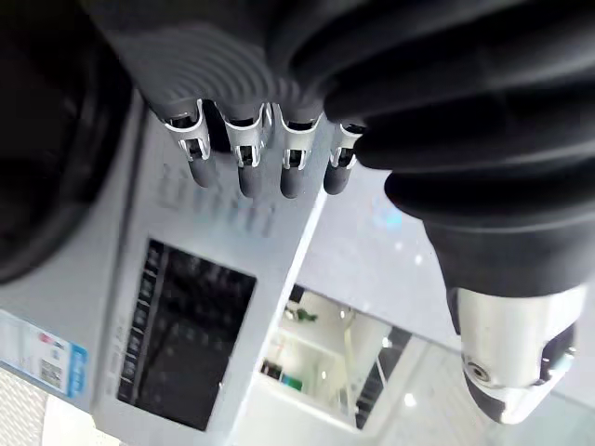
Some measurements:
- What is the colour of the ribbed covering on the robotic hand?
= Black
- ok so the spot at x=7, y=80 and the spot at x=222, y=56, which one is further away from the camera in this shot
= spot at x=7, y=80
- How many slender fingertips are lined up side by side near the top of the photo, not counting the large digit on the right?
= Four fingertips
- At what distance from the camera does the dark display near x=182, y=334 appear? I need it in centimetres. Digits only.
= 17.5
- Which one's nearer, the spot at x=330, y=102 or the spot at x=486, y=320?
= spot at x=330, y=102
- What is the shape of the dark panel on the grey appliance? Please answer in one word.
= Rectangular
